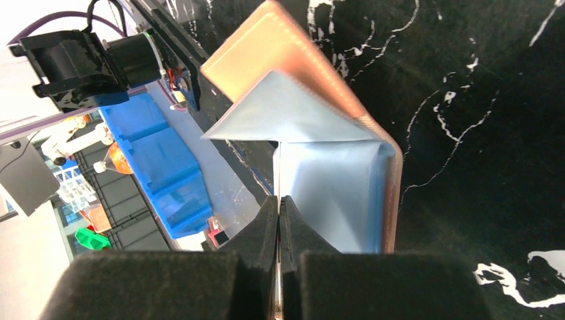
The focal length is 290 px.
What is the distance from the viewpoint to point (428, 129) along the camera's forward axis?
11.8 cm

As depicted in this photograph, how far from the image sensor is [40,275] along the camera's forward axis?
7.425ft

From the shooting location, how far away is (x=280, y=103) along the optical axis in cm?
12.4

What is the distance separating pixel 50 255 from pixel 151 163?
8.374ft

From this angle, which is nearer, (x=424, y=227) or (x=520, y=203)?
(x=520, y=203)

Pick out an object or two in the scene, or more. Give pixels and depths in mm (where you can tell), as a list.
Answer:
- thin card (278, 167)
- light blue card (333, 193): 147 mm

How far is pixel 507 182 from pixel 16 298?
3111 millimetres

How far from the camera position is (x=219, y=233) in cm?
74.8

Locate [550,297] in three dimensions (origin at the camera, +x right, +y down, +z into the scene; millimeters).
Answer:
(100, 50, 108)

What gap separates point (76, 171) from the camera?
2.487 metres

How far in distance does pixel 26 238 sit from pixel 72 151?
184.6cm

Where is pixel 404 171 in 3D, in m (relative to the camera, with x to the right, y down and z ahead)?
(0.058, 0.004, 0.138)

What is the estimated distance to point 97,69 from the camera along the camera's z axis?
0.329 metres

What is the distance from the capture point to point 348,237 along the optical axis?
145mm

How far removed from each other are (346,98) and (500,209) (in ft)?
0.235

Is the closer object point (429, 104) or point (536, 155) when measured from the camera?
point (536, 155)

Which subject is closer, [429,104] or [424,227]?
[429,104]

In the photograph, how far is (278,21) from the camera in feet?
0.347
